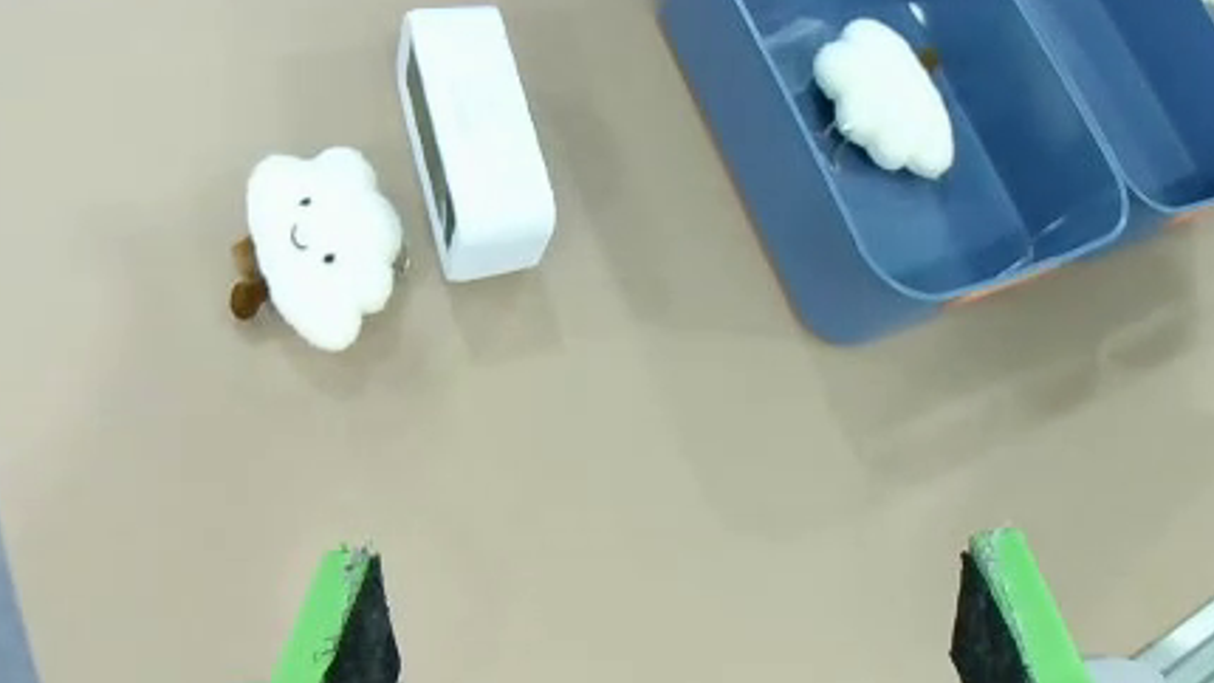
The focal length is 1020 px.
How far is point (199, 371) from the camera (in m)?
0.459
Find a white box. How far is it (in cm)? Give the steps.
Pixel: (472, 142)
Endpoints: (441, 9), (508, 271)
Span in the image = √((508 - 441)² + (271 - 9)²) = 270 px
Real span ≈ 13.7 cm
Distance from the camera = focal length × real span / span in the image = 1020 × 13.7 / 270 = 51.8 cm
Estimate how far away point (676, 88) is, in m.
0.607
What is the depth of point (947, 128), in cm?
60.4
